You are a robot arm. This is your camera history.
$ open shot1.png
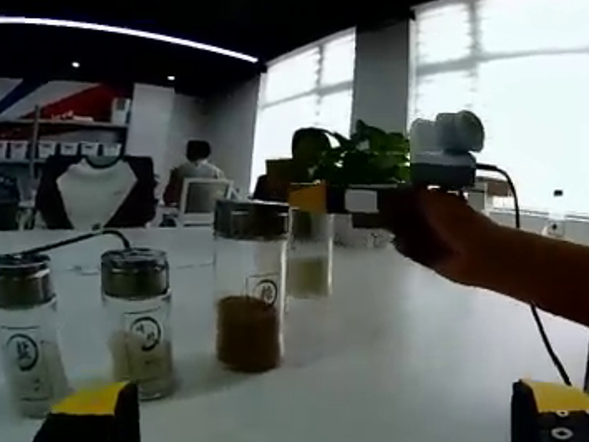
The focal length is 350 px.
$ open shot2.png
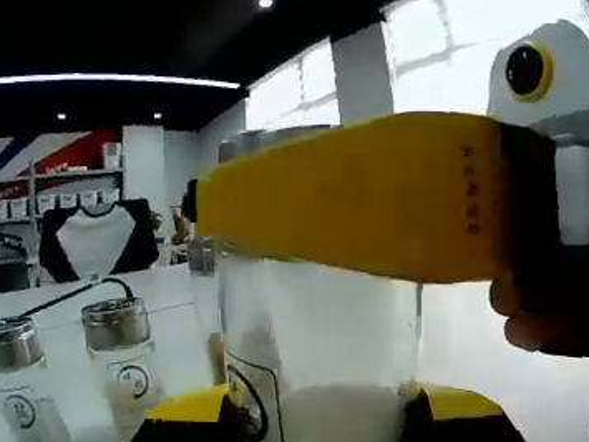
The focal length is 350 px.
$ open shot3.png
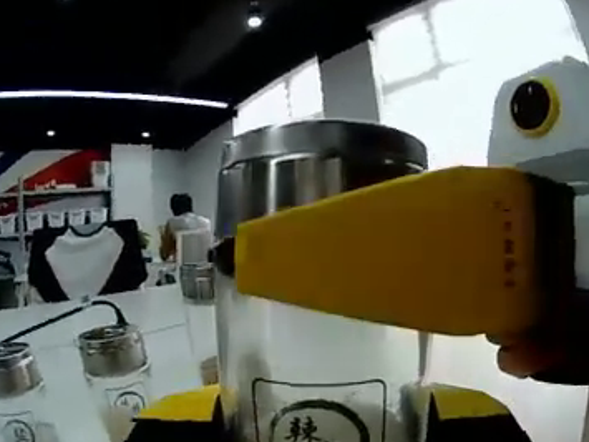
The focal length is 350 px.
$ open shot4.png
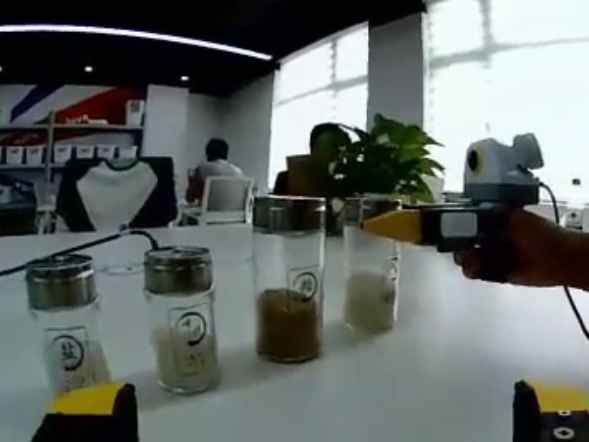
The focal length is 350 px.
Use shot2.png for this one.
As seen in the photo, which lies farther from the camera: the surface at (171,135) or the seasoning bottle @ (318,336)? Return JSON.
{"result": "surface at (171,135)"}
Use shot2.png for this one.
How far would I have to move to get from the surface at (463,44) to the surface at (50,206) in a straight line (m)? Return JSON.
{"result_m": 5.09}
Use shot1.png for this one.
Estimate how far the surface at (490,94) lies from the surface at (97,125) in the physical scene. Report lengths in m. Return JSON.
{"result_m": 4.76}
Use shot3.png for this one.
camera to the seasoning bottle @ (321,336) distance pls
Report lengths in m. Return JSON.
{"result_m": 0.07}
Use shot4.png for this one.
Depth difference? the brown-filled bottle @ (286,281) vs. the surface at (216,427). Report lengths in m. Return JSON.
{"result_m": 0.08}
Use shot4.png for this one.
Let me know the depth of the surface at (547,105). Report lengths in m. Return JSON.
{"result_m": 1.82}
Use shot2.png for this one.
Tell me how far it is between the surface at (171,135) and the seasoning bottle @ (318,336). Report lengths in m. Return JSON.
{"result_m": 5.77}
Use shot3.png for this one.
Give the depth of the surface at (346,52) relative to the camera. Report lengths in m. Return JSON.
{"result_m": 3.00}
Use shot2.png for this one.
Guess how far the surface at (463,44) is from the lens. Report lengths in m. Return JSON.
{"result_m": 2.17}
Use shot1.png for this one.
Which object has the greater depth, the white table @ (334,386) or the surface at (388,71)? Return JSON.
{"result": "surface at (388,71)"}
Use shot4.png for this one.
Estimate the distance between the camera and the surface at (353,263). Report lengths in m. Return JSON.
{"result_m": 0.31}
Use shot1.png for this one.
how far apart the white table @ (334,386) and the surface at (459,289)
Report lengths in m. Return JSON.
{"result_m": 0.37}
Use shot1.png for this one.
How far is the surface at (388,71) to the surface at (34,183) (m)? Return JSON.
{"result_m": 4.51}
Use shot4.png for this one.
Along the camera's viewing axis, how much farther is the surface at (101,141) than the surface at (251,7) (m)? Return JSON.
{"result_m": 1.12}
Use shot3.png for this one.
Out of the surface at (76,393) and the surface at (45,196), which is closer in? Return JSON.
{"result": "surface at (76,393)"}
